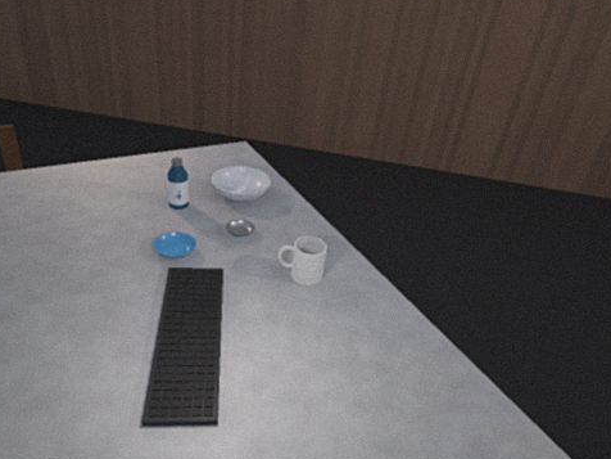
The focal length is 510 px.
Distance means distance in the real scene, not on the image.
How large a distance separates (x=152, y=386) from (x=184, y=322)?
0.563 feet

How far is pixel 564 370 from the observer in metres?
2.368

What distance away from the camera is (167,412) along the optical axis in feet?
2.878

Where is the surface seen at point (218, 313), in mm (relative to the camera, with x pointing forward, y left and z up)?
(1103, 190, -182)

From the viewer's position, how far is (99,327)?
1.048 m

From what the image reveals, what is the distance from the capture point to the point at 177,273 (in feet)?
3.932

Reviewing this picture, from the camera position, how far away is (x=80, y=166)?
160.5 cm

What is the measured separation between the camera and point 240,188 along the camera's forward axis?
62.67 inches

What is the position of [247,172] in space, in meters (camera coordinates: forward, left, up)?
(1.619, 0.186, 0.178)

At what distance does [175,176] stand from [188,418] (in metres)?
0.726

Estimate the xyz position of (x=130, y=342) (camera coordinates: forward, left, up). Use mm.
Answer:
(1022, 356, -229)

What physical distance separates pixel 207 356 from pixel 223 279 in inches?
10.35

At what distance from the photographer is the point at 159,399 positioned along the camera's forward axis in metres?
0.901

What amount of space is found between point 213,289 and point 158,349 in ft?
0.676

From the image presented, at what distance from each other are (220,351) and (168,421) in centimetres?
18.2

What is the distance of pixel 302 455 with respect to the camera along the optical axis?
33.68 inches

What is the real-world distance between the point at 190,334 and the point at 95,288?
276mm

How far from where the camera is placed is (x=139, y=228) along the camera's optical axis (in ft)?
4.463
